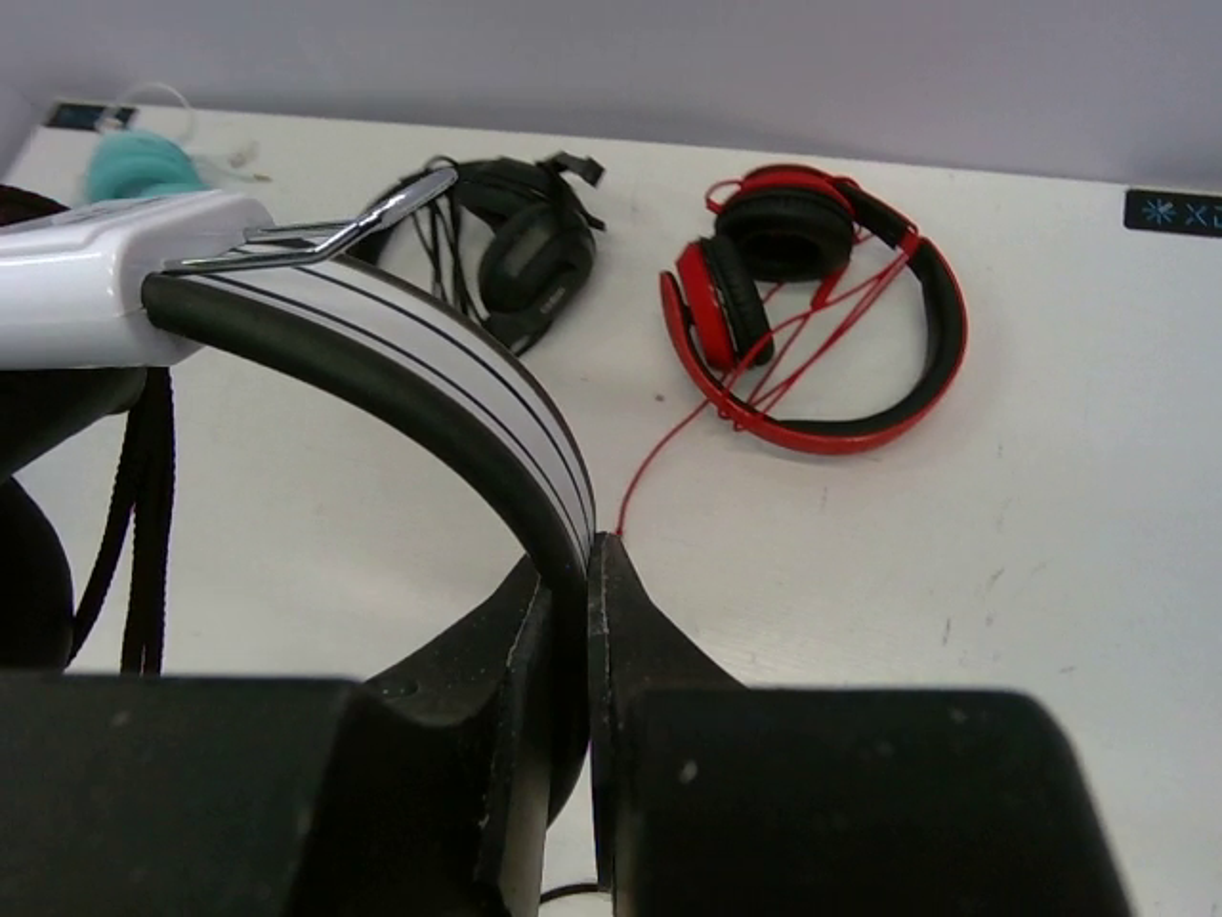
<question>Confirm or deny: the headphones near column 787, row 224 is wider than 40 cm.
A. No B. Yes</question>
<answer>A</answer>
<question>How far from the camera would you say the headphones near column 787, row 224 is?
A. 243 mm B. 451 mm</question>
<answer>B</answer>
